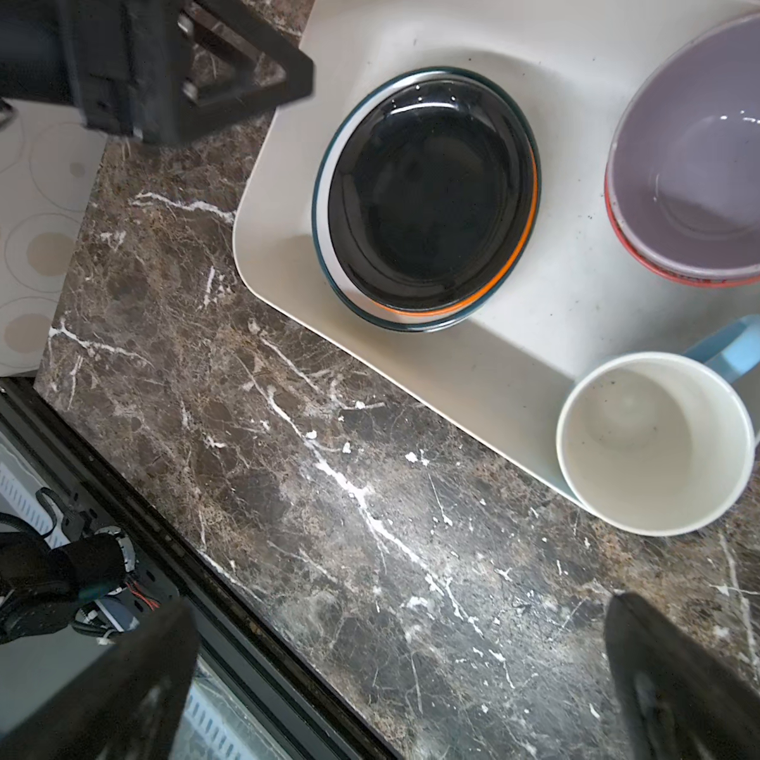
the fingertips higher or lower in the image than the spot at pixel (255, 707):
Higher.
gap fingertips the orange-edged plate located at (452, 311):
9.3 inches.
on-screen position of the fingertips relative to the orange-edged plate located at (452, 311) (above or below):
Below.
